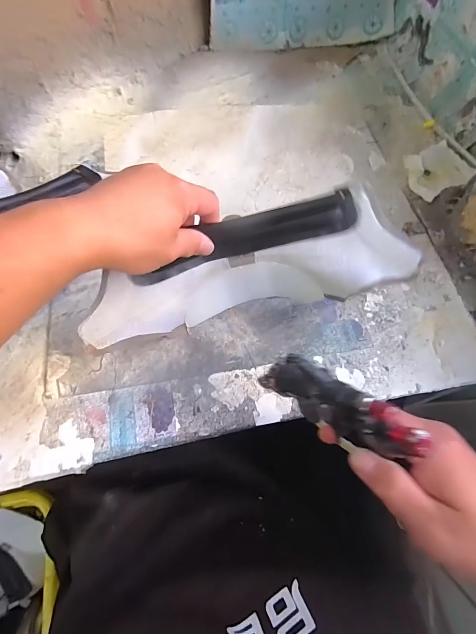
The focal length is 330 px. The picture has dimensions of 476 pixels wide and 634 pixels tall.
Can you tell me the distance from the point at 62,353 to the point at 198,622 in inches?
11.85

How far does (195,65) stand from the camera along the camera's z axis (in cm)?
65.4

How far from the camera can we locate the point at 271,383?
28.5 centimetres

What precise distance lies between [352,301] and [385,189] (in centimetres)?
22.7

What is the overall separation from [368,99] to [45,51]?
1.831 feet

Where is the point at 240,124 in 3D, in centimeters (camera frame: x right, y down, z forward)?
(0.4, -33.5, 56.6)

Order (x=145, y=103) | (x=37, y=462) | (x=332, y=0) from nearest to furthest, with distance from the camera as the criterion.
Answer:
(x=37, y=462) < (x=145, y=103) < (x=332, y=0)

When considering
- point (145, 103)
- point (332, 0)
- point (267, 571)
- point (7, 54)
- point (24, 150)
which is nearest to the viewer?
point (267, 571)

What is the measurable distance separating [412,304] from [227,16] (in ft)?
2.140

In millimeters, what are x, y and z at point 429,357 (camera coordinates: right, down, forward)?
(236, 50, 400)

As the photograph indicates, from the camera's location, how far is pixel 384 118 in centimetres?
60.9

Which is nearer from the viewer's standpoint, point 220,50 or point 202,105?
point 202,105

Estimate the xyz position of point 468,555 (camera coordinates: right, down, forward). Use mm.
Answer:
(145, 151, 205)

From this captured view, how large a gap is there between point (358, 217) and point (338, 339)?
15.3cm

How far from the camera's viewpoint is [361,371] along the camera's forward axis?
391 millimetres

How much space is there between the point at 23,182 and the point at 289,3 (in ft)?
2.034

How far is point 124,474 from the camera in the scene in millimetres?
486

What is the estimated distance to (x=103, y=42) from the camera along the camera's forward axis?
53.0 centimetres

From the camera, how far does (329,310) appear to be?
423 millimetres

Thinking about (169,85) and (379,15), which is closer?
(169,85)

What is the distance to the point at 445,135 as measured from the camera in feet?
1.916

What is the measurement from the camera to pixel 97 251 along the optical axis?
0.729ft

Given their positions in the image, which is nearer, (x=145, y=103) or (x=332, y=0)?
(x=145, y=103)
